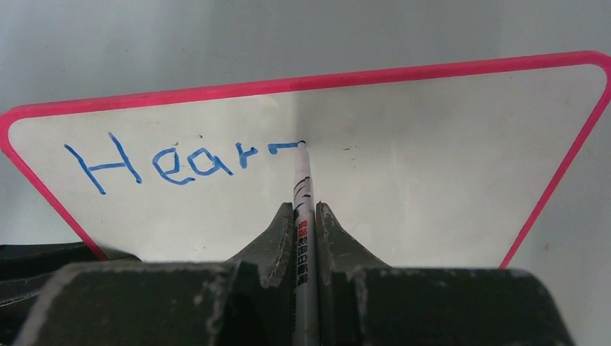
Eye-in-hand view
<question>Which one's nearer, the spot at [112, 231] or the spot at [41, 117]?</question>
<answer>the spot at [41, 117]</answer>
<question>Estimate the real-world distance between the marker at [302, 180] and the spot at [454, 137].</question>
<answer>10.3 centimetres</answer>
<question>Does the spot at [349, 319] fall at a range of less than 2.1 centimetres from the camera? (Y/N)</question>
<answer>N</answer>
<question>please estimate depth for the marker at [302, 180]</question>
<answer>15.0 centimetres</answer>
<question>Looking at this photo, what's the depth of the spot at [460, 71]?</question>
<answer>16.2 centimetres</answer>
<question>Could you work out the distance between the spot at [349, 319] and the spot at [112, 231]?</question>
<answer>24.6 centimetres</answer>
